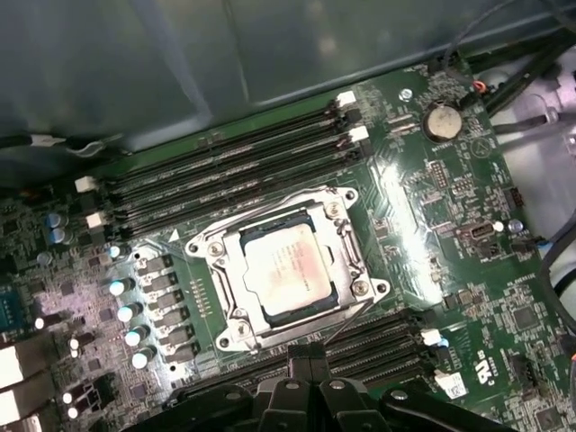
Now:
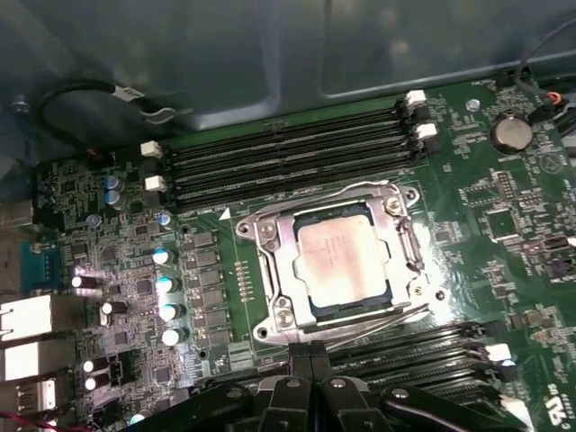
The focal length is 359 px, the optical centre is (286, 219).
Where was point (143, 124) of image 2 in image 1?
[74, 157]
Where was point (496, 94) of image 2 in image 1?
[428, 80]
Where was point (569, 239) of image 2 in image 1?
[494, 226]
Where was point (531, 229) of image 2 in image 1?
[463, 215]
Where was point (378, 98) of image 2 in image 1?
[311, 97]
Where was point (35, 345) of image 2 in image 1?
[11, 392]
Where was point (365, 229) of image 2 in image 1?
[308, 237]
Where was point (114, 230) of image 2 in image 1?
[68, 265]
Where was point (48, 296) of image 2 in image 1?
[12, 347]
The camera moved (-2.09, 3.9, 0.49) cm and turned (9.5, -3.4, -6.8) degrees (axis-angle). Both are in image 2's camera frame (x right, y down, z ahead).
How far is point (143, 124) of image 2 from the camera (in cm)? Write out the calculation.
Same point in image 1: (74, 157)
Lens distortion: small
With the camera's turn undone = (74, 157) rotated by (-9.5, 3.4, 6.8) degrees = (110, 196)
Shift in y = 196 − 124 = 72 px
Pixels from centre = 196 − 219 = -23 px
Depth = (focal length × move down − pixels from centre × move ahead) ÷ shift = (359 × 3.9 − (-23) × 0.49) ÷ 72 = (1400.1 − (-11.27)) ÷ 72 = 1411.37 ÷ 72 = 19.6 cm
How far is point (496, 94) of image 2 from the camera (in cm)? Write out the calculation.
Same point in image 1: (428, 80)
Lens distortion: small
With the camera's turn undone = (428, 80) rotated by (-9.5, 3.4, 6.8) degrees = (458, 160)
Shift in y = 160 − 94 = 66 px
Pixels from centre = 160 − 219 = -59 px
Depth = (focal length × move down − pixels from centre × move ahead) ÷ shift = (359 × 3.9 − (-59) × 0.49) ÷ 66 = (1400.1 − (-28.91)) ÷ 66 = 1429.01 ÷ 66 = 21.7 cm
